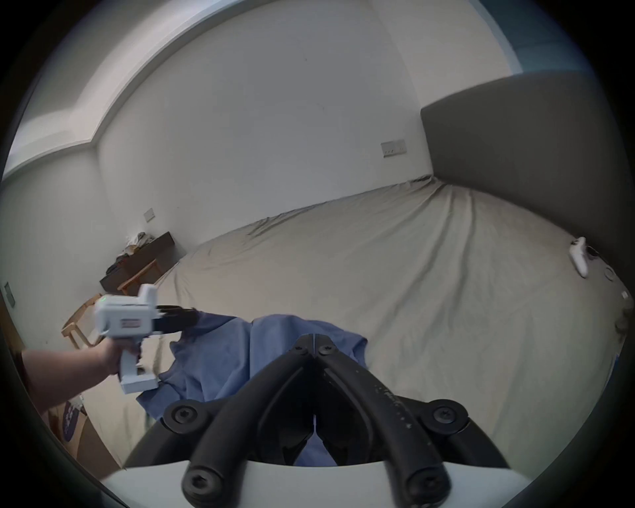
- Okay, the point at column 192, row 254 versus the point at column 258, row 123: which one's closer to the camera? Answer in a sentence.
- The nearer to the camera, of the point at column 192, row 254 and the point at column 258, row 123, is the point at column 258, row 123.
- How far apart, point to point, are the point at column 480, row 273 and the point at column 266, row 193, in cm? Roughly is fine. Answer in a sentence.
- Going straight from the point at column 480, row 273 to the point at column 266, row 193 covers 130 centimetres.
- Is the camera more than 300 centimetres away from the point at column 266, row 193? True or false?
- False.
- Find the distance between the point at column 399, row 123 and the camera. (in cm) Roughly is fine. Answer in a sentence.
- The point at column 399, row 123 is at a depth of 99 centimetres.
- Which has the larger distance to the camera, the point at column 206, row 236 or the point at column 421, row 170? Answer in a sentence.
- Depth comparison of the point at column 206, row 236 and the point at column 421, row 170: the farther is the point at column 206, row 236.
